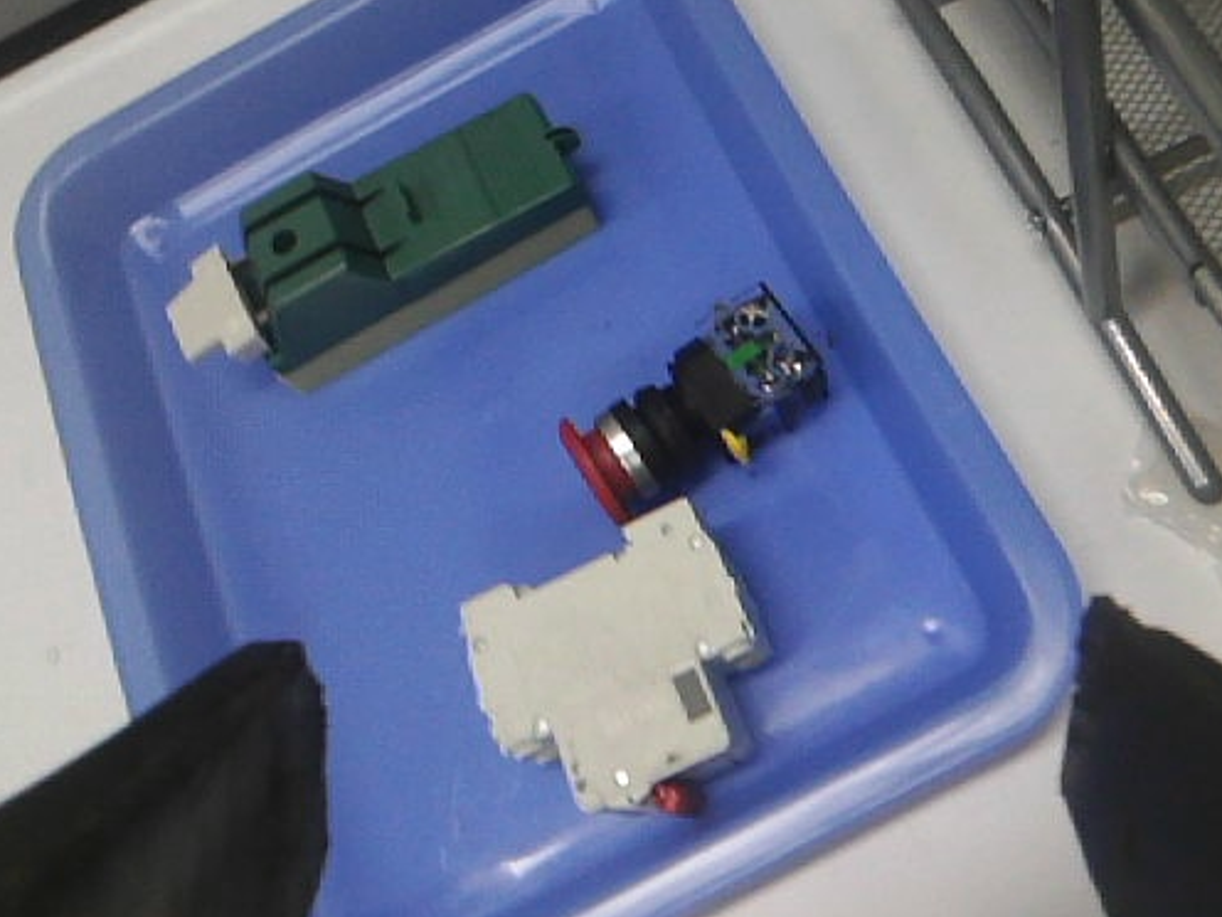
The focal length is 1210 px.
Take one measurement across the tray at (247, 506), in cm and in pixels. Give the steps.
Physical size ≈ 26.1 cm
Edge pixels: (119, 662), (881, 257)
Size in pixels = sqrt((881 - 119)^2 + (662 - 257)^2) = 863 px
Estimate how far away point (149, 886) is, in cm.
7.8
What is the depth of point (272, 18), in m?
0.47
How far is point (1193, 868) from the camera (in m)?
0.09
